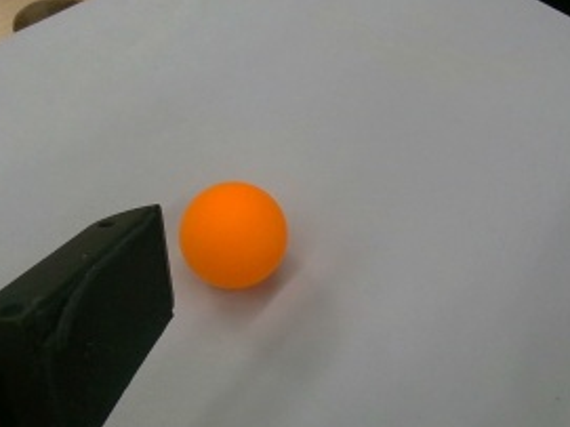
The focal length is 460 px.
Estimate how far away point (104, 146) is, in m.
0.207
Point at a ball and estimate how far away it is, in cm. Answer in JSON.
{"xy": [234, 236], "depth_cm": 16.0}
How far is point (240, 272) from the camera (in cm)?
16.4
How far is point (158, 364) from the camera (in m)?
0.163
